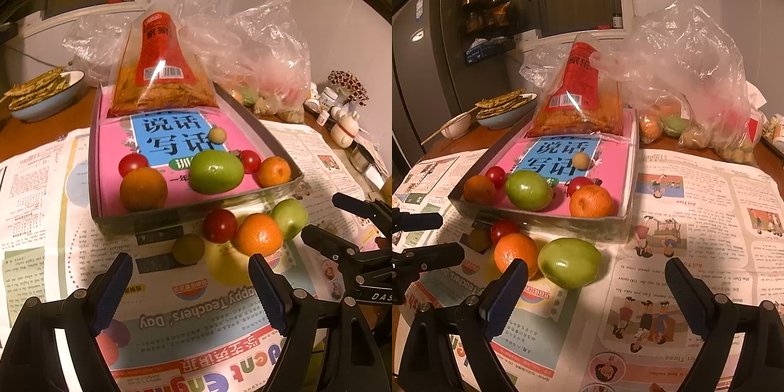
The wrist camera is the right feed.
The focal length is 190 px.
Q1. Looking at the picture, what's the actual width of the loose green fruit at (569,263)? Spell it out.
A1. forty-nine millimetres

